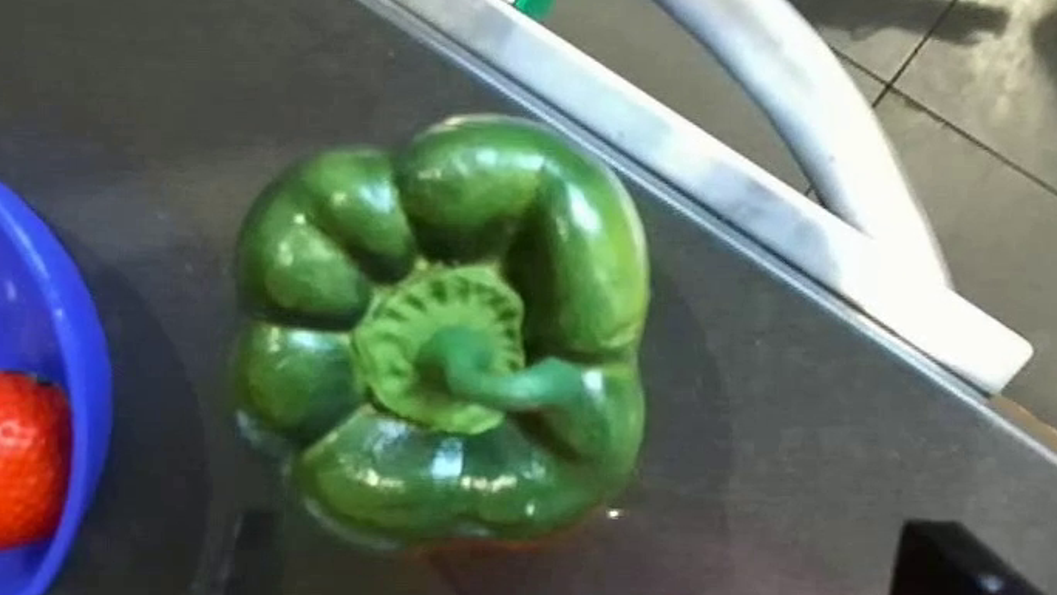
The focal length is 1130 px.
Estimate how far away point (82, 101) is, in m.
0.281
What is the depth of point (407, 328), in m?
0.189
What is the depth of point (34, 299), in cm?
29.5
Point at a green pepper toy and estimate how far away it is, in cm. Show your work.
Location: (441, 258)
Edge pixels: (441, 124), (441, 541)
Apparent size = 541 - 124 = 417 px
True size ~ 7.0 cm
Distance = focal length * true size / apparent size = 1130 * 7.0 / 417 = 19.0 cm
